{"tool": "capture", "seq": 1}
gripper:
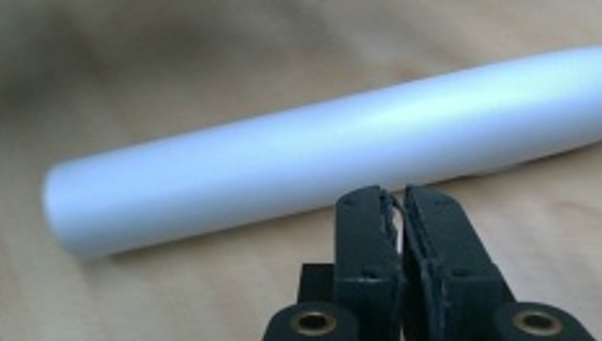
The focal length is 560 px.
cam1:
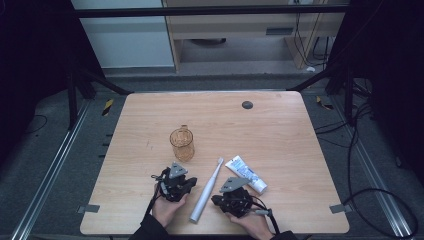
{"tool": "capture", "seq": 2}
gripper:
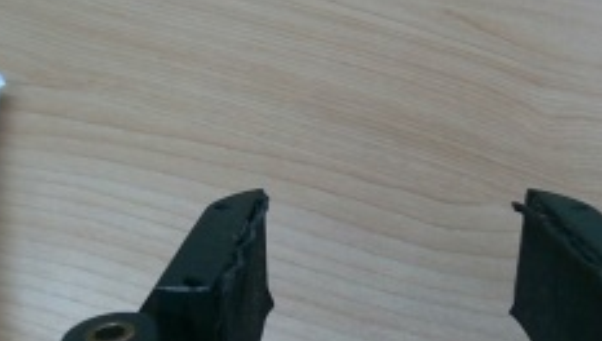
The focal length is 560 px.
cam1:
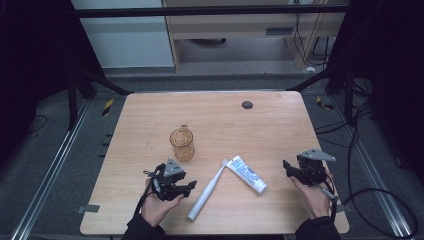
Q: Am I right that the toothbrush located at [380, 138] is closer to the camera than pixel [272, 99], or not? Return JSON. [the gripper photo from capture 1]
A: {"value": true}
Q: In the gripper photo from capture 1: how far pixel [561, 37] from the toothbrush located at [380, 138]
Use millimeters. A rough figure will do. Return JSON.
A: {"value_mm": 70}
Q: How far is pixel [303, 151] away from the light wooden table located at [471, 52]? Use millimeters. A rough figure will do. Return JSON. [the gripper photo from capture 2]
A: {"value_mm": 84}
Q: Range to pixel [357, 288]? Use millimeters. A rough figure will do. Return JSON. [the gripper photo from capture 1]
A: {"value_mm": 73}
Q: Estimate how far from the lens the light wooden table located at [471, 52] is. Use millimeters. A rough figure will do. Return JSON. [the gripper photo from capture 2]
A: {"value_mm": 227}
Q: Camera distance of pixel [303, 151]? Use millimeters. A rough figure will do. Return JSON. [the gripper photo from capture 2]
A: {"value_mm": 201}
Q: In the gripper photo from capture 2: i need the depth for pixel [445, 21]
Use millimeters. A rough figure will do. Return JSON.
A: {"value_mm": 239}
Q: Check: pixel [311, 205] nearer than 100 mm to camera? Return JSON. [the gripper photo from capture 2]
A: {"value": false}
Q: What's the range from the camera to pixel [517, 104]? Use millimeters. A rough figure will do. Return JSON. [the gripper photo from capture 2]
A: {"value_mm": 209}
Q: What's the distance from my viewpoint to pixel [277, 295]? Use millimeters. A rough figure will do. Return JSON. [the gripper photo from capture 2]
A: {"value_mm": 169}
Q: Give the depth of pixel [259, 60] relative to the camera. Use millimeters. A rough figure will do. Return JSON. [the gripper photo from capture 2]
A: {"value_mm": 229}
